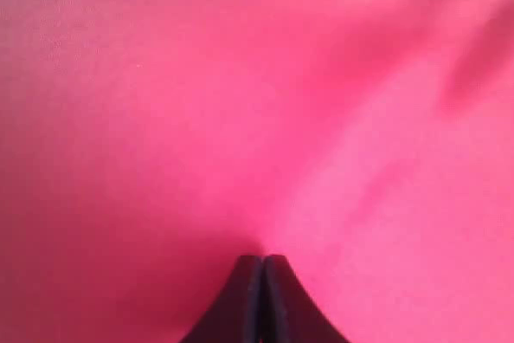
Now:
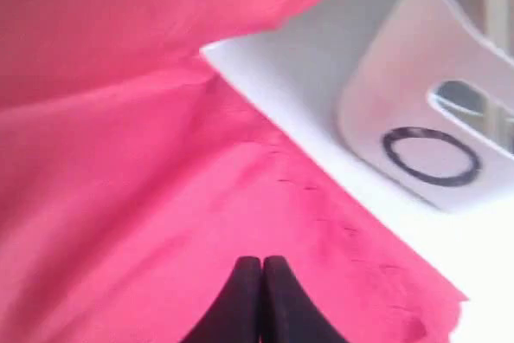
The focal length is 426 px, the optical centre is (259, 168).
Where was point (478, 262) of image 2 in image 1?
out of view
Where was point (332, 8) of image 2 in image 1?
out of view
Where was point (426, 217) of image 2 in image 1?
out of view
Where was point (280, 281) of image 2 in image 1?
on the gripper
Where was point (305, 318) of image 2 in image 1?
on the gripper
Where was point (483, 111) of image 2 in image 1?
out of view
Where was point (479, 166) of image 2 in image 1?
out of view
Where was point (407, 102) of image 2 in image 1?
out of view
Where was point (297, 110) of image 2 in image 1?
out of view
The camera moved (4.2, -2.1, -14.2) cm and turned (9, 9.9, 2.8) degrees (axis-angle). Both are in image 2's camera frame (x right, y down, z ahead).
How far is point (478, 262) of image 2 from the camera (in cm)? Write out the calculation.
Match in image 1: out of view, so can't triangulate
Depth by eye: about 31.9 cm
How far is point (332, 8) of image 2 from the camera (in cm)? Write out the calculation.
Match in image 1: out of view, so can't triangulate
Depth by eye: about 38.9 cm
